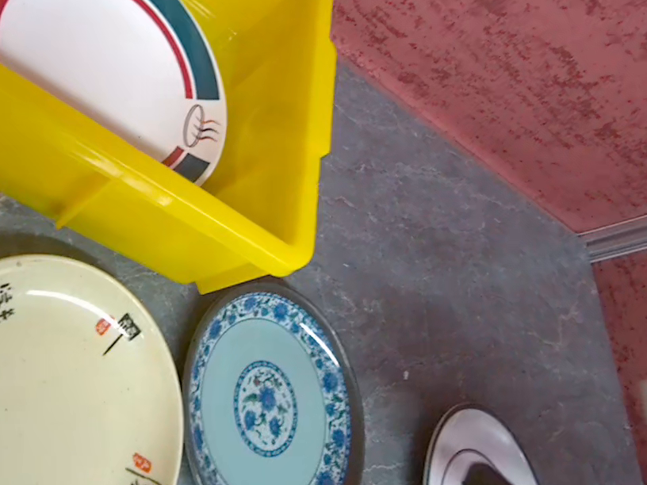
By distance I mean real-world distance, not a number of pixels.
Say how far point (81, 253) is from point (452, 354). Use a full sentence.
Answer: The distance separating point (81, 253) and point (452, 354) is roughly 37.3 cm.
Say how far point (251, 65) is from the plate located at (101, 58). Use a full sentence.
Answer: The distance separating point (251, 65) and the plate located at (101, 58) is roughly 11.8 cm.
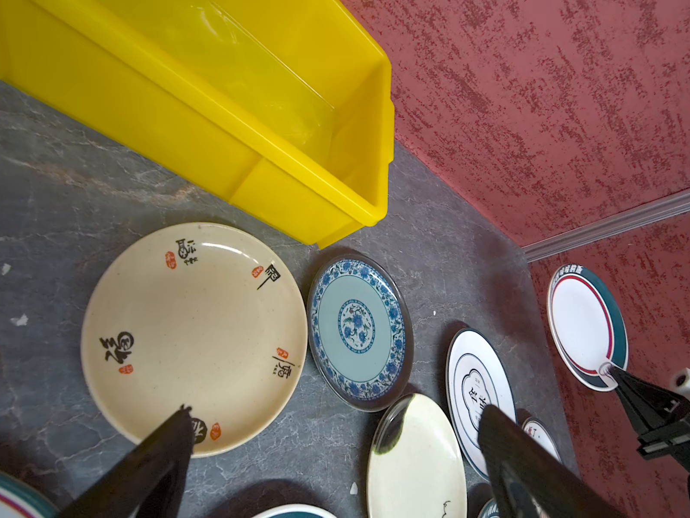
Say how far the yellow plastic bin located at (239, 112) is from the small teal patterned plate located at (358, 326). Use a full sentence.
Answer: The distance separating the yellow plastic bin located at (239, 112) and the small teal patterned plate located at (358, 326) is roughly 22.7 cm.
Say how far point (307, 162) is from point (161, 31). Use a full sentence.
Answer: The distance separating point (307, 162) and point (161, 31) is roughly 20.9 cm.
